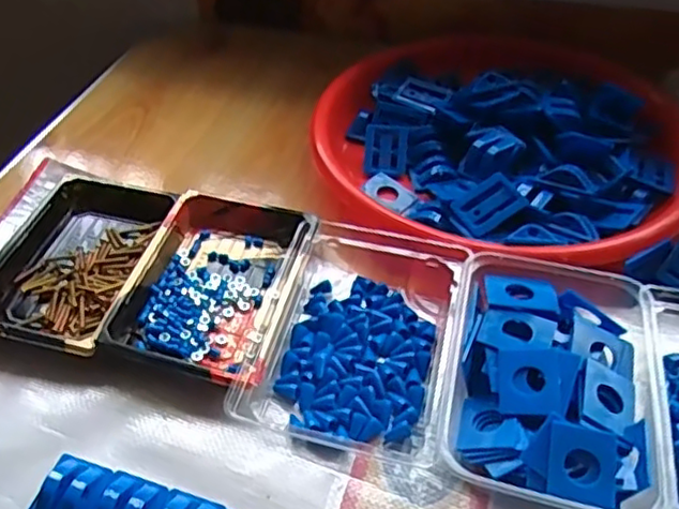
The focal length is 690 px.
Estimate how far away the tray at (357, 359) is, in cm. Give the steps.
Edge pixels: (370, 233), (327, 447)
Actual size ≈ 14.2 cm
Apparent size = √((370 - 327)² + (447 - 233)²) = 218 px
Distance from the camera = focal length × actual size / apparent size = 690 × 14.2 / 218 = 44.9 cm
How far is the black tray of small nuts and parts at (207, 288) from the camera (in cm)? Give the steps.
Edge pixels: (242, 202), (174, 367)
Actual size ≈ 12.4 cm
Apparent size = √((242 - 174)² + (367 - 202)²) = 178 px
Distance from the camera = focal length × actual size / apparent size = 690 × 12.4 / 178 = 48.1 cm
